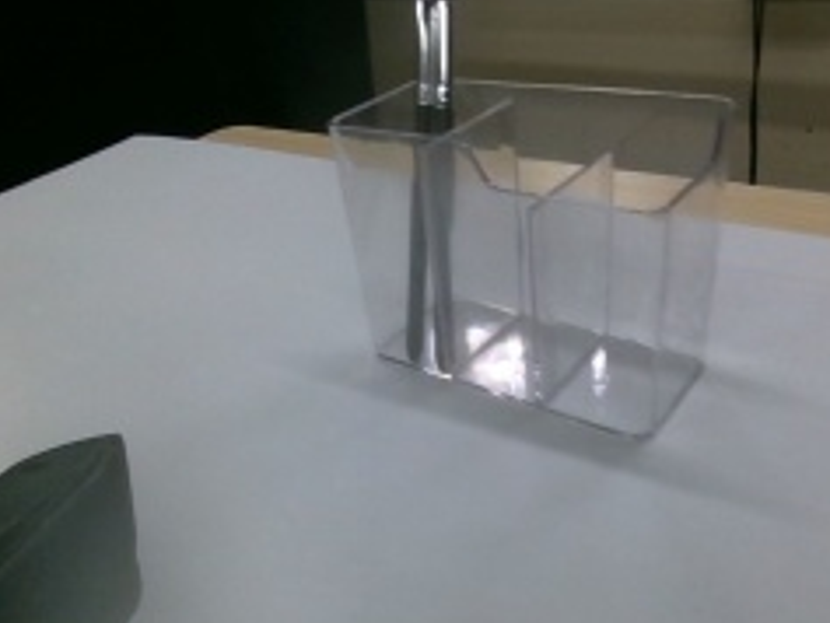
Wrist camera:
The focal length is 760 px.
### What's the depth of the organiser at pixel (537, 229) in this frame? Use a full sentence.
The organiser at pixel (537, 229) lies at roughly 23.9 centimeters from the camera.

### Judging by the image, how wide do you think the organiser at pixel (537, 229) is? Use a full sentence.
The real width of the organiser at pixel (537, 229) is roughly 13.1 centimeters.

